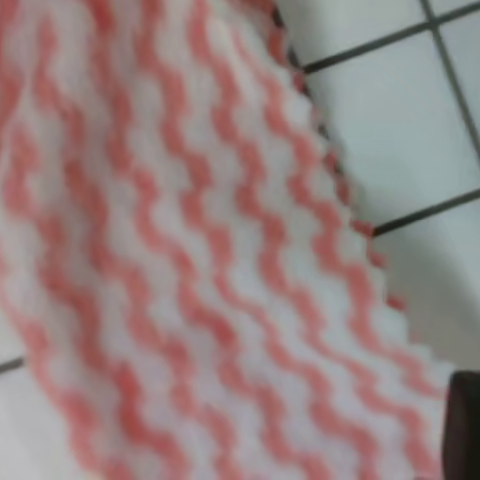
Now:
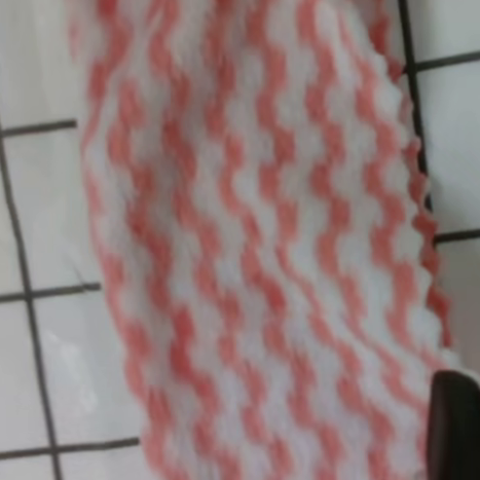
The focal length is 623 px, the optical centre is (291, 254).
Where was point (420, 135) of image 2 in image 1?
[328, 137]
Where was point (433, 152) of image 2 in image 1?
[343, 152]
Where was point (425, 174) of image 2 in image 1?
[341, 174]
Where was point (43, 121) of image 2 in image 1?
out of view
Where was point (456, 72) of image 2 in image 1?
[350, 70]
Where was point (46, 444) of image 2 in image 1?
out of view
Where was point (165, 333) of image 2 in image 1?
[108, 397]
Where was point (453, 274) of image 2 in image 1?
[394, 265]
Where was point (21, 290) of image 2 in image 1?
out of view
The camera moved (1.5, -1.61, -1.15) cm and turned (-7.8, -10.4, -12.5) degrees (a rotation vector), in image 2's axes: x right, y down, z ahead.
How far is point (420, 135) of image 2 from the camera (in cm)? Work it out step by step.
Same point in image 1: (328, 137)
Lens distortion: small
With the camera's turn undone = (328, 137) rotated by (7.8, 10.4, 12.5) degrees = (483, 66)
Parallax in y = 66 − 135 = -69 px
Pixels from centre = 66 − 254 = -188 px
Depth = (focal length × move down − pixels from centre × move ahead) / parallax = (623 × (-1.61) − (-188) × (-1.15)) / (-69) = (-1003.03 − 216.2) / (-69) = -1219.23 / (-69) = 17.7 cm
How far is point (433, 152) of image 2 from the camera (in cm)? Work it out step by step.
Same point in image 1: (343, 152)
Lens distortion: small
With the camera's turn undone = (343, 152) rotated by (7.8, 10.4, 12.5) degrees = (495, 85)
Parallax in y = 85 − 152 = -67 px
Pixels from centre = 85 − 254 = -169 px
Depth = (focal length × move down − pixels from centre × move ahead) / parallax = (623 × (-1.61) − (-169) × (-1.15)) / (-67) = (-1003.03 − 194.35) / (-67) = -1197.38 / (-67) = 17.9 cm
